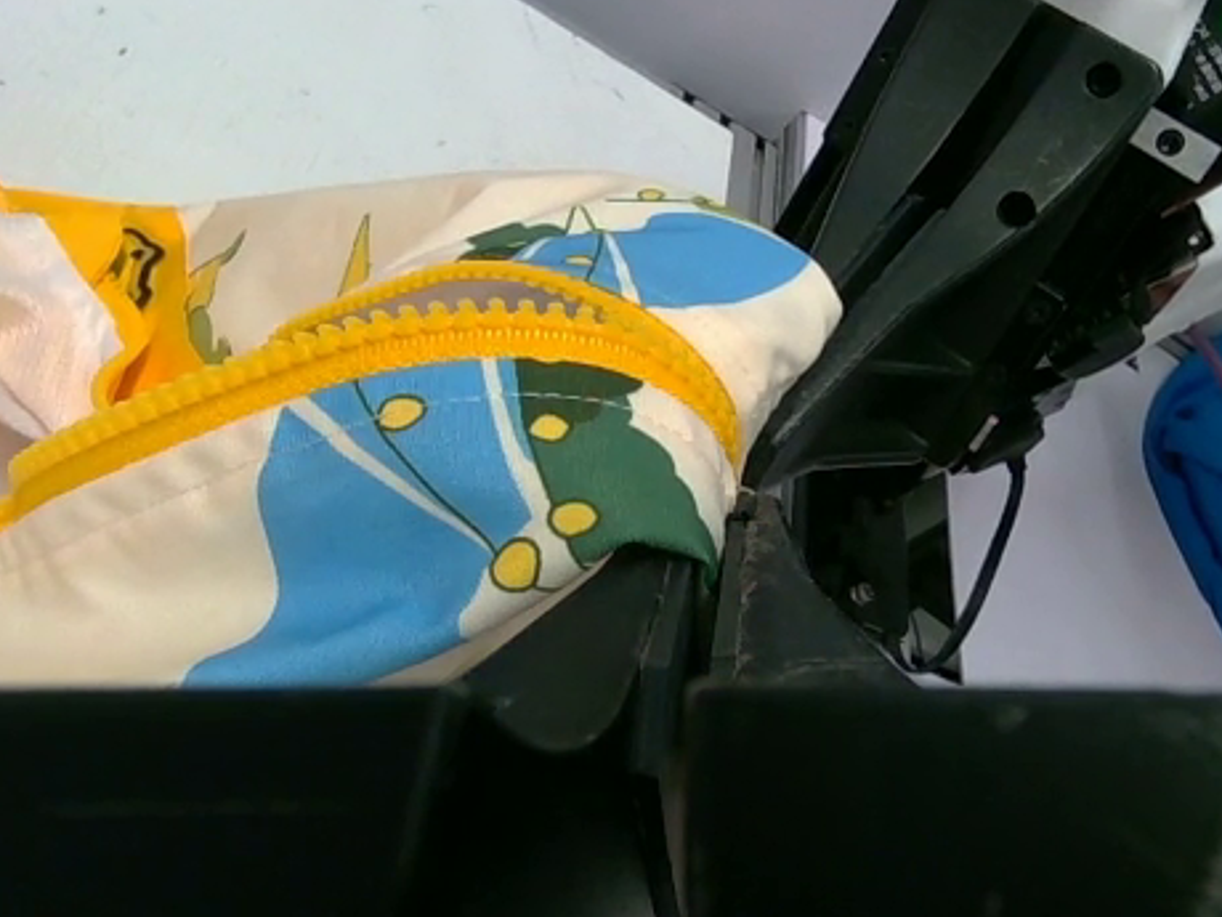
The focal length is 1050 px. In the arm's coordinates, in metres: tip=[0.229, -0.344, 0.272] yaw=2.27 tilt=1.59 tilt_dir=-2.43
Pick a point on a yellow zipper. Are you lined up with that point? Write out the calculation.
Yellow zipper: pixel (593, 328)
Going straight down, the gripper lands at: (248, 904)
Gap right in the image ≈ -0.027 m, ignoring height (the point only appears right of the landing spot because of the viewpoint)
Gap up in the image ≈ 0.016 m
Image right, in the arm's axes = (cos(yaw), sin(yaw)) = (cos(2.27), sin(2.27)) = (-0.644, 0.765)
Image up, in the arm's axes = (-sin(yaw), cos(yaw)) = (-0.765, -0.644)
Move = gap right × image right + gap up × image up = -0.027 × (-0.644, 0.765) + 0.016 × (-0.765, -0.644) = (0.005, -0.031) m
New position = tip + move = (0.229, -0.344) + (0.005, -0.031) = (0.234, -0.375) m
Length of the move = √(0.005² + (-0.031)²) = 0.031 m
Lined up (within 0.02 m)? 0.031 ≥ 0.02, so no
